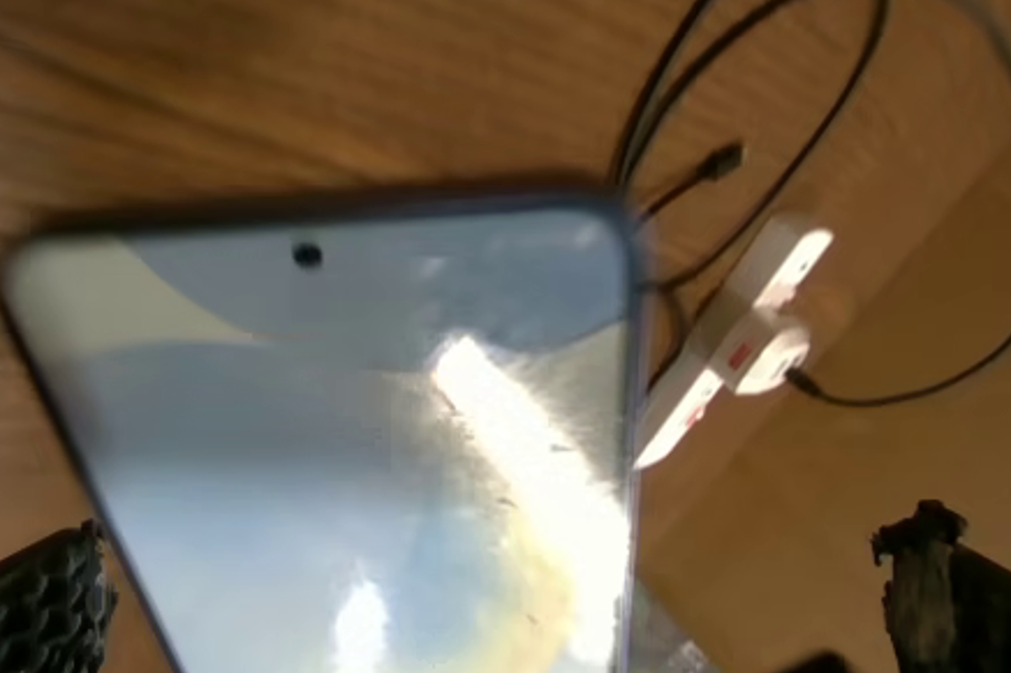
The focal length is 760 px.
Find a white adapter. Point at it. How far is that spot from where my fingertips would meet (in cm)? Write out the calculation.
Where the fingertips would meet: at (469, 573), depth ≈ 9.5 cm
White adapter: at (743, 348), depth ≈ 46.3 cm
Ahead = object depth − fingertip depth = 46.3 − 9.5 = 36.8 cm
Right of the fingertips ≈ 16.6 cm
Down from the fingertips ≈ -0.8 cm
Distance = √(ahead² + right² + down²) = √(36.8² + 16.6² + (-0.8)²) = 40.4 cm
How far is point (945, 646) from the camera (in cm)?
8.0
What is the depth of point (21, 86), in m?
0.15
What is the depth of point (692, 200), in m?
0.37
